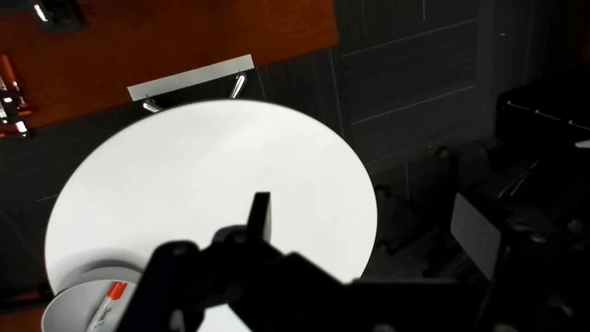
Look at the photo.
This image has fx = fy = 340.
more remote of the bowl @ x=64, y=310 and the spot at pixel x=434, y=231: the spot at pixel x=434, y=231
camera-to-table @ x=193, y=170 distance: 54.4 cm
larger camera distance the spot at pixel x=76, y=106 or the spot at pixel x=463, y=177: the spot at pixel x=463, y=177
